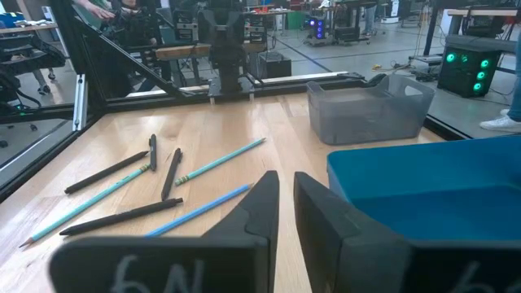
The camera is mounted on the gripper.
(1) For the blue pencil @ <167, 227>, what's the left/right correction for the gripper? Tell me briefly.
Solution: 12.1 centimetres left, approximately.
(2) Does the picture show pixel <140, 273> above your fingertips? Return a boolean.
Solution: False.
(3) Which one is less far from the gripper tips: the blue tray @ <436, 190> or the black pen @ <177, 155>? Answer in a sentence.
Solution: That would be the blue tray.
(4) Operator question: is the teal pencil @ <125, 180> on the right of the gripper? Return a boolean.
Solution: False
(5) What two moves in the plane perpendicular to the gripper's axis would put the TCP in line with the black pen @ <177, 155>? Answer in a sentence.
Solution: In the gripper's frame, pointing the fingers straight at the black pen @ <177, 155> calls for a shift of 15.7 centimetres left and 12.4 centimetres down.
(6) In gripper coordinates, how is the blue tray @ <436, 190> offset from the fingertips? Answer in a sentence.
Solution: Move 21.2 centimetres right, 11.4 centimetres down and 19.5 centimetres forward.
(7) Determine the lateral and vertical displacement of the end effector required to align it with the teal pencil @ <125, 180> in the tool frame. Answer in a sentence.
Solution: Go 22.1 centimetres left and 13.9 centimetres down.
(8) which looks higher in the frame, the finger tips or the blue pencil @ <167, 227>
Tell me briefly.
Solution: In the frame, the finger tips appear higher than the blue pencil @ <167, 227>.
